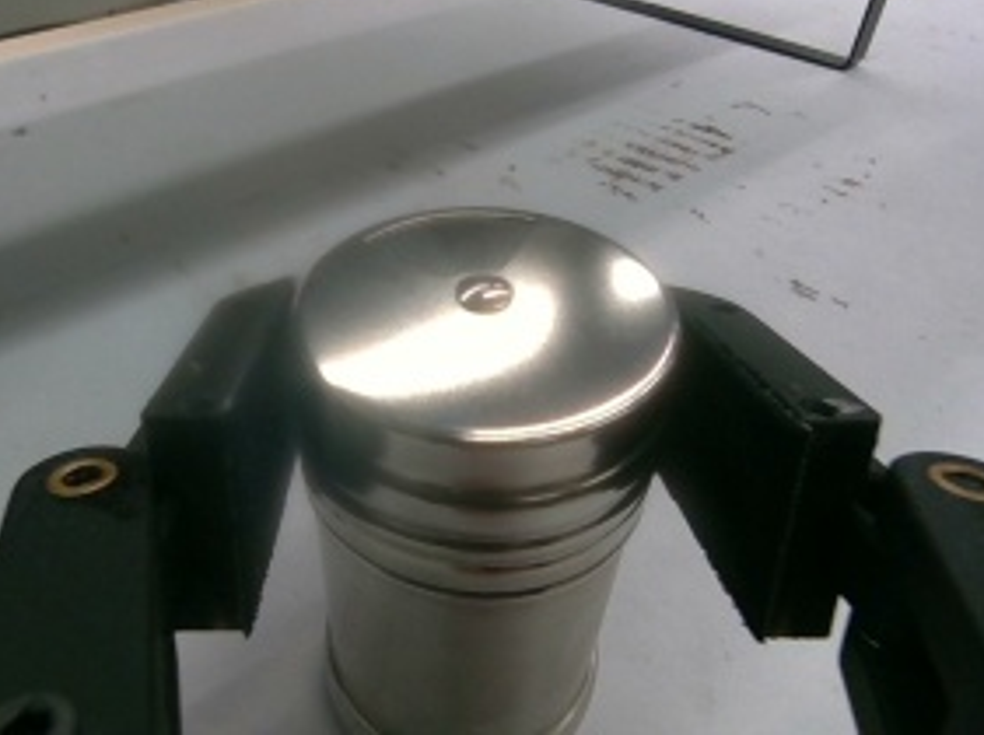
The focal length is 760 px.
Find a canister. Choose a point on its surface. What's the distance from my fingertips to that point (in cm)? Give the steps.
Where the fingertips would meet: pixel (461, 367), depth ~ 11.4 cm
Canister: pixel (484, 323), depth ~ 7.7 cm
Forward = object depth - fingertip depth = 7.7 - 11.4 = -3.7 cm
Right of the fingertips ~ -0.1 cm
Down from the fingertips ~ -0.7 cm
Total distance = sqrt(forward**2 + right**2 + down**2) = sqrt((-3.7)**2 + (-0.1)**2 + (-0.7)**2) = 3.8 cm
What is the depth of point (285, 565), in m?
0.146
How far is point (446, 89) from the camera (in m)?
0.325
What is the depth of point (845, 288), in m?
0.214
